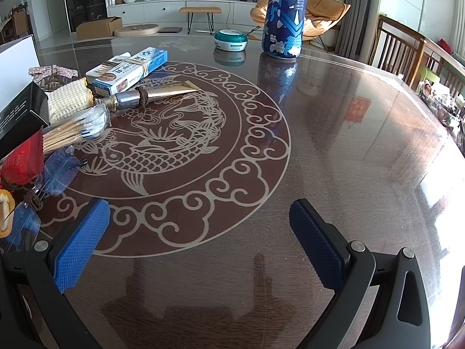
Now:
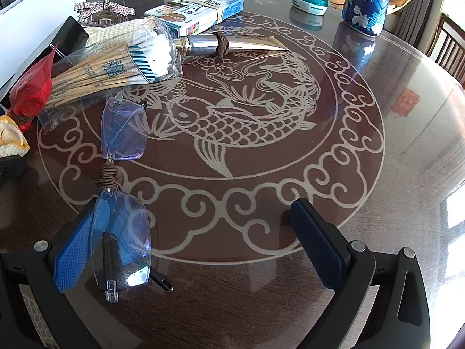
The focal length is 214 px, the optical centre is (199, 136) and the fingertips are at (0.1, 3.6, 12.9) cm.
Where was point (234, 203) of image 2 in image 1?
[150, 213]
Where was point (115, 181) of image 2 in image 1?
[68, 208]
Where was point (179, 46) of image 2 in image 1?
[109, 103]
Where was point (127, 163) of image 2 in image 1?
[75, 194]
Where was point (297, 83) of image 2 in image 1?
[204, 117]
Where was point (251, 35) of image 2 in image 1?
[170, 84]
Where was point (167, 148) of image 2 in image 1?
[102, 180]
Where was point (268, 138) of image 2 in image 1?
[176, 164]
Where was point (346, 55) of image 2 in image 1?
[267, 81]
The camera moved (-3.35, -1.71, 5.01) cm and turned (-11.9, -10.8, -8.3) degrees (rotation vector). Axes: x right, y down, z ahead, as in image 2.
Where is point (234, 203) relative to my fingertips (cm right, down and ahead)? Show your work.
Same point in image 1: (150, 213)
Lens distortion: too large to triangulate
Depth ~ 11.9 cm
Right of the camera ~ 2.0 cm
Down from the camera ~ 3.9 cm
Offset = (right, down, depth) - fingertips = (2.0, 3.9, 11.9) - (0.1, 3.6, 12.9) = (1.9, 0.3, -1.0) cm
Would the fingertips close on that exact spot? yes
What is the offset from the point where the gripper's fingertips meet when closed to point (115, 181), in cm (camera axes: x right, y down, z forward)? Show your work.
Same point in image 1: (68, 208)
Lens distortion: too large to triangulate
Depth ~ 11.3 cm
Right of the camera ~ -4.8 cm
Down from the camera ~ 2.6 cm
Offset = (right, down, depth) - fingertips = (-4.8, 2.6, 11.3) - (0.1, 3.6, 12.9) = (-4.9, -1.0, -1.6) cm
Would the fingertips close on that exact spot? maybe
